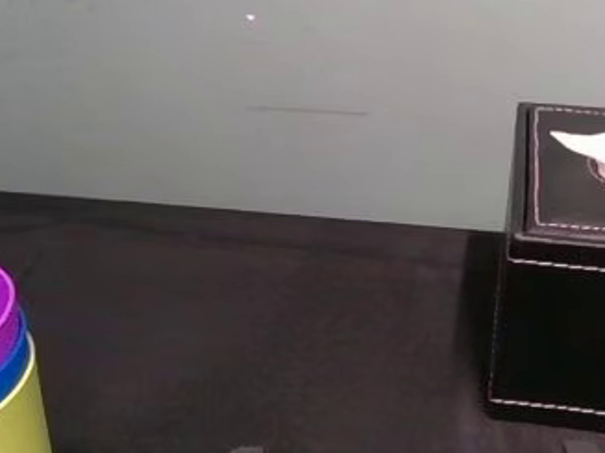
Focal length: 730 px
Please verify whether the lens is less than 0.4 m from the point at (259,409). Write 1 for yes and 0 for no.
1

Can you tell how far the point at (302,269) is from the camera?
Roughly 409 mm.

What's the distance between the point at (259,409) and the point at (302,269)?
Around 104 mm.

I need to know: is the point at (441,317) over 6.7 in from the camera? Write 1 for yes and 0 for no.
1

